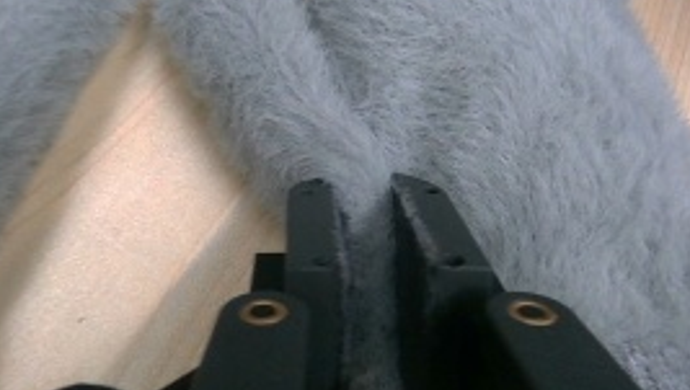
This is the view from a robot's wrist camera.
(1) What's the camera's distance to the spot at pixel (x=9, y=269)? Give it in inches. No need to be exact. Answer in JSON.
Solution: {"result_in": 4}
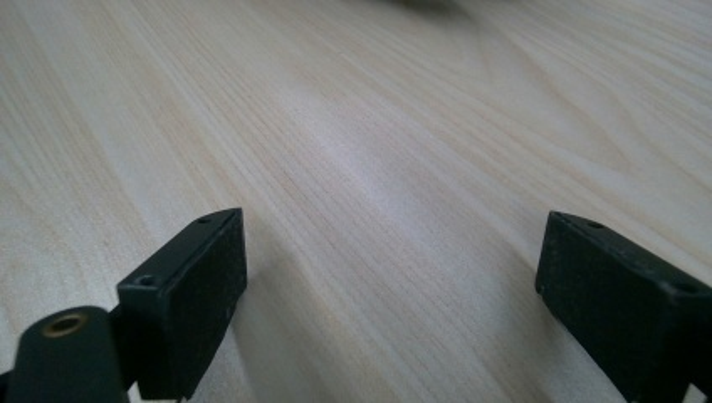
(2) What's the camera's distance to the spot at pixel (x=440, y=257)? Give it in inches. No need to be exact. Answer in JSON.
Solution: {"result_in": 4}
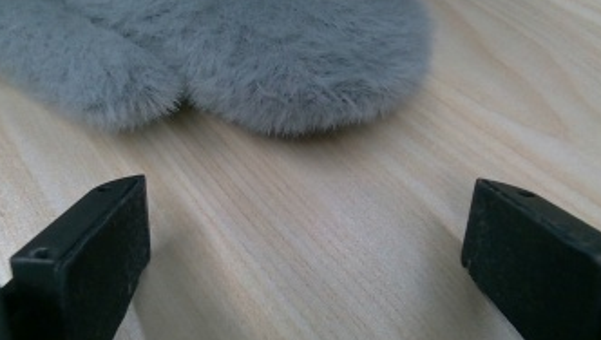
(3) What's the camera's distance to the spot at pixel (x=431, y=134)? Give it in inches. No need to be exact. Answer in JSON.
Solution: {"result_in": 5}
